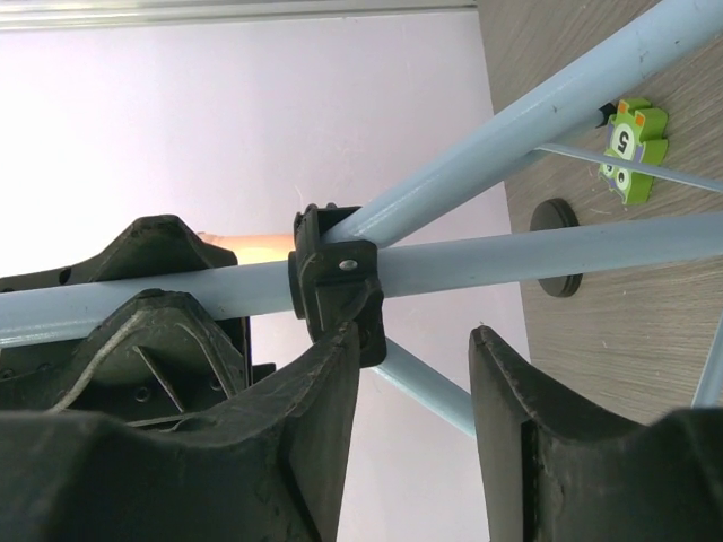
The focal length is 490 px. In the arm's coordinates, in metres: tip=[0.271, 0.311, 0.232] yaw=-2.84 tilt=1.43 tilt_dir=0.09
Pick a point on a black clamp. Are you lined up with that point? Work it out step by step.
Black clamp: pixel (333, 268)
Where the gripper would land if it went straight down: right of the picture
Error right in the picture ≈ -0.024 m
Error up in the picture ≈ 0.010 m
Picture right, in the arm's axes = (cos(yaw), sin(yaw)) = (cos(-2.84), sin(-2.84)) = (-0.955, -0.297)
Picture up, in the arm's axes = (-sin(yaw), cos(yaw)) = (0.297, -0.955)
Move = error right × picture right + error up × picture up = -0.024 × (-0.955, -0.297) + 0.010 × (0.297, -0.955) = (0.026, -0.002) m
Goal = tip + move = (0.271, 0.311) + (0.026, -0.002) = (0.297, 0.309) m
Distance to move = √(0.026² + (-0.002)²) = 0.026 m
Lined up (within 0.02 m)? 0.026 ≥ 0.02, so no
